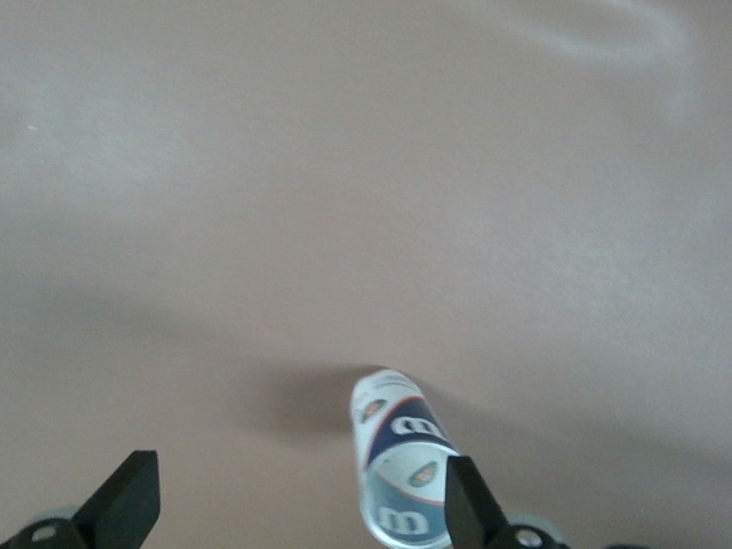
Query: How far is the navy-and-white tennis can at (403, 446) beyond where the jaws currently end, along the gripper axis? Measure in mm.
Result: Roughly 157 millimetres.
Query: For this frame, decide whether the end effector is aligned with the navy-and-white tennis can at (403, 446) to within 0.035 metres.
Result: no
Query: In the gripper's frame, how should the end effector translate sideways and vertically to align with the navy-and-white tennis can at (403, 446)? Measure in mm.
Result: 56 millimetres right, 51 millimetres down.
